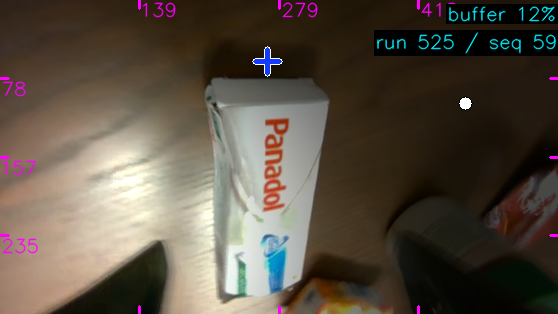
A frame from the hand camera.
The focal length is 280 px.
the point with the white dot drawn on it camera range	0.18 m
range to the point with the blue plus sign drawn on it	0.13 m
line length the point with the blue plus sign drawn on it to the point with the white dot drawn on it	0.13 m
